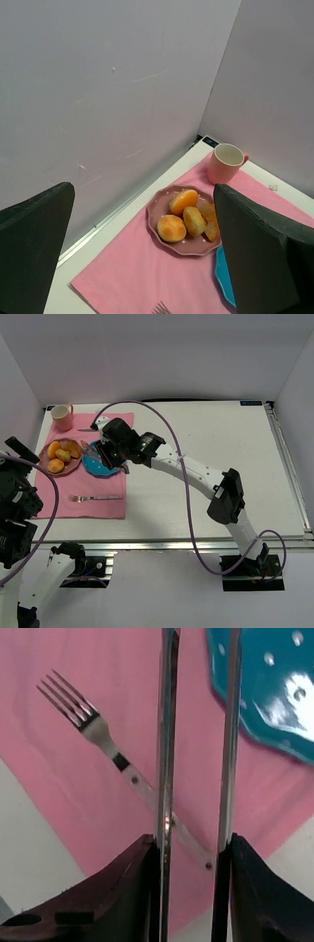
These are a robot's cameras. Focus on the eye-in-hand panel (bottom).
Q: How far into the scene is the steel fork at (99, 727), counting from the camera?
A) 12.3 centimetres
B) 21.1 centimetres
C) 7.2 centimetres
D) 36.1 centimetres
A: D
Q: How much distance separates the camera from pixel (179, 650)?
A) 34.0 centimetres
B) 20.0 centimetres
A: A
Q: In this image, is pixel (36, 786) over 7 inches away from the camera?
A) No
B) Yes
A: B
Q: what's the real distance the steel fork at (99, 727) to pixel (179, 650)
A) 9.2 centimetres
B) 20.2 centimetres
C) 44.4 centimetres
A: A
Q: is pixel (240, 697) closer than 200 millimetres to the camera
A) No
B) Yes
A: A
